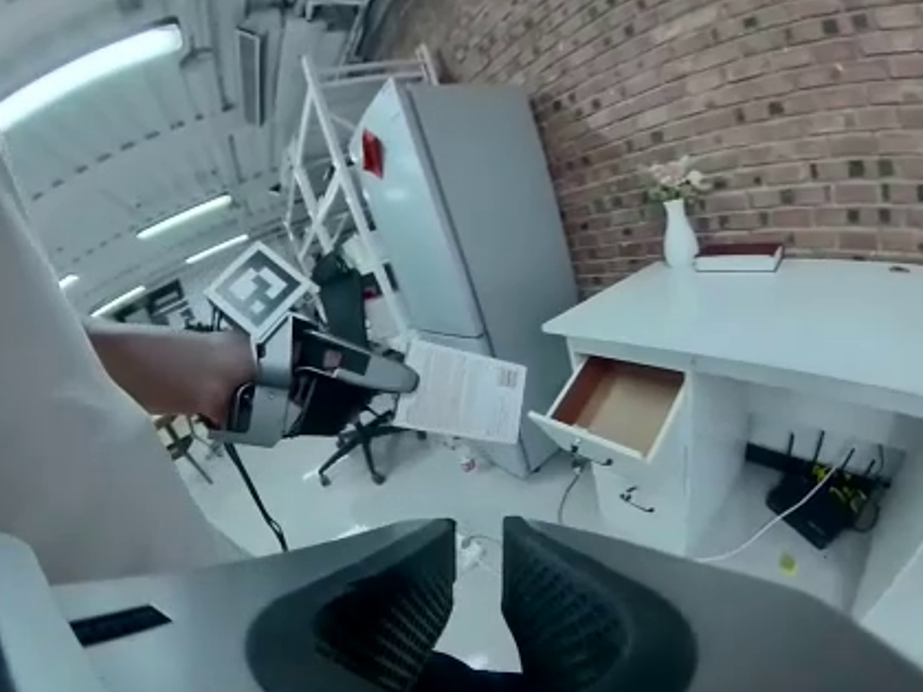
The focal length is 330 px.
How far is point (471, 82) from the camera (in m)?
1.46
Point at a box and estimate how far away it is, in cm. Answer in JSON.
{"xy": [466, 392], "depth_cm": 33.3}
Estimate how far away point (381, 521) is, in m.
1.53
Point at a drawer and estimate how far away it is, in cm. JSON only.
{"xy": [627, 405], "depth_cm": 85.8}
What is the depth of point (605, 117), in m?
1.05
